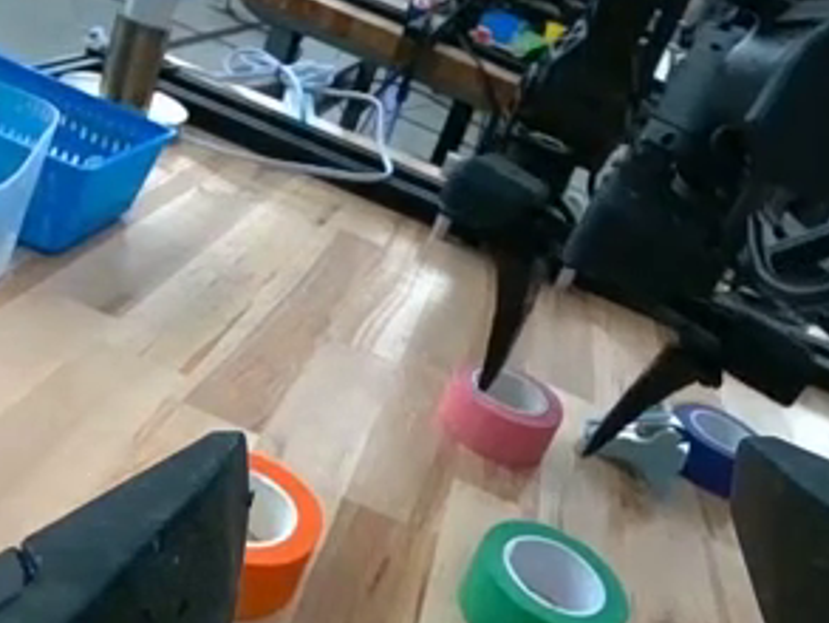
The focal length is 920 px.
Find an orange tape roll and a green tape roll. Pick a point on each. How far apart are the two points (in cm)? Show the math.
Orange tape roll: at (287, 511), depth ≈ 33.5 cm
Green tape roll: at (547, 607), depth ≈ 33.9 cm
Difference across the image ≈ 10.2 cm
Depth difference = 33.9 - 33.5 = 0.4 cm
Total distance = sqrt(difference across the image^2 + depth difference^2) = sqrt(10.2^2 + 0.4^2) = 10.2 cm
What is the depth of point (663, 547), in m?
0.454
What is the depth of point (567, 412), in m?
0.553
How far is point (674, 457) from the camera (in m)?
0.504
